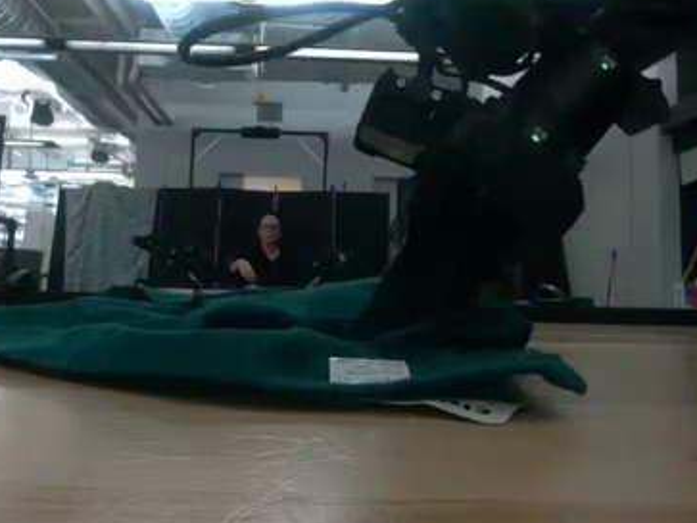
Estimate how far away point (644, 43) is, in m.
0.34
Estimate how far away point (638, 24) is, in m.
0.34
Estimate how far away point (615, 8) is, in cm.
34.4
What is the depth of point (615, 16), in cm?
34.6
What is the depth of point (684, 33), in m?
0.34
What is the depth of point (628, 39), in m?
0.35
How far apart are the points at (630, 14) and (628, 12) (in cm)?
0.1
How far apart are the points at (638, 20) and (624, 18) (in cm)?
0.7
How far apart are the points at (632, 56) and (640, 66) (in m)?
0.02
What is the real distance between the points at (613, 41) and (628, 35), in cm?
1.3
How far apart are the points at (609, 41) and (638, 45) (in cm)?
1.7
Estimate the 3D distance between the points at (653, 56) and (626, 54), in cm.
1.4
